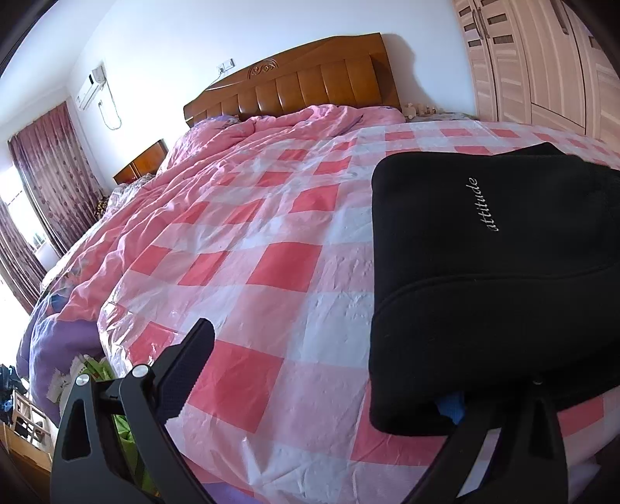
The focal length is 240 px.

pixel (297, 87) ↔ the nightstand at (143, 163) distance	89.9 inches
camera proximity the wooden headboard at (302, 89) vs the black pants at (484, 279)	the black pants
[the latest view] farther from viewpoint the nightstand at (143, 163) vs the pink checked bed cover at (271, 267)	the nightstand
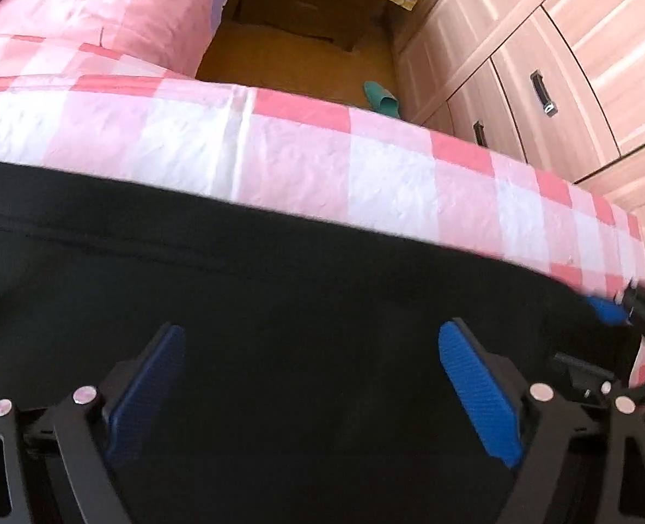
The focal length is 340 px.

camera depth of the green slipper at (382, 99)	38.7 inches
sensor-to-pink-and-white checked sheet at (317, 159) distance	6.7 inches
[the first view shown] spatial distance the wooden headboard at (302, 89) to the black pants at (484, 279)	68.1 inches
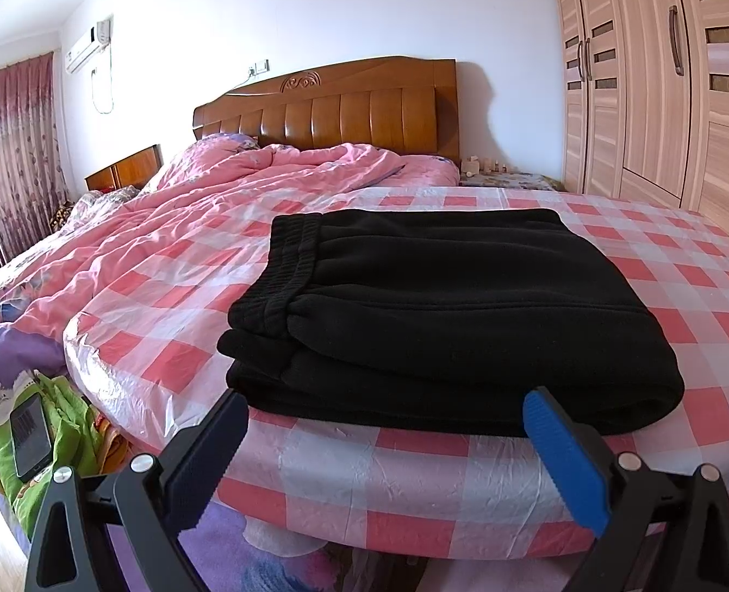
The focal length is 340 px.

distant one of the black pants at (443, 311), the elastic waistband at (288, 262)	the elastic waistband
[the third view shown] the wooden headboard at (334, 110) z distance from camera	65.8 inches
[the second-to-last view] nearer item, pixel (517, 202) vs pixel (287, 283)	pixel (287, 283)
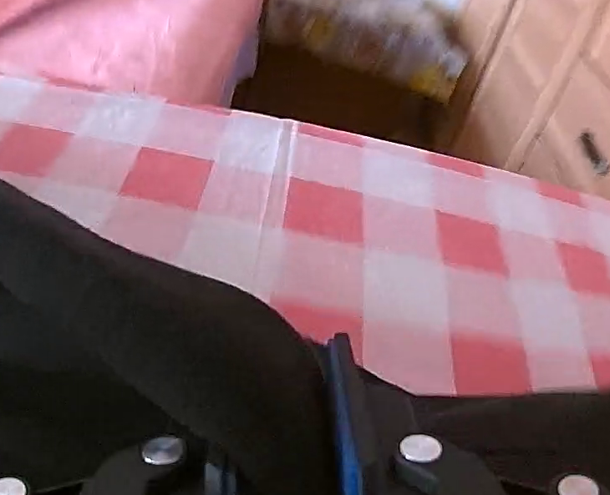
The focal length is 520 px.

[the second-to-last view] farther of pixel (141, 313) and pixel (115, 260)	pixel (115, 260)
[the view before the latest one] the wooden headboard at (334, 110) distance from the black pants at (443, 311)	71.9 inches
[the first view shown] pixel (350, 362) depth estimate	5.1 inches
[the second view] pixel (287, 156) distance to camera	6.5 inches
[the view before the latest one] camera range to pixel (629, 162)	32.0 inches
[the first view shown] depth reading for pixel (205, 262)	10.3 inches
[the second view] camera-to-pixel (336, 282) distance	6.2 inches
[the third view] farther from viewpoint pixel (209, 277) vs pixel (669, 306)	pixel (209, 277)
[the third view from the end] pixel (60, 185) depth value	4.8 inches
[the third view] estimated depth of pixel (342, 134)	67.1 inches
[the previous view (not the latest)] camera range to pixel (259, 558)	7.7 inches
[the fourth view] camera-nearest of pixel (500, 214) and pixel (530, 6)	pixel (500, 214)
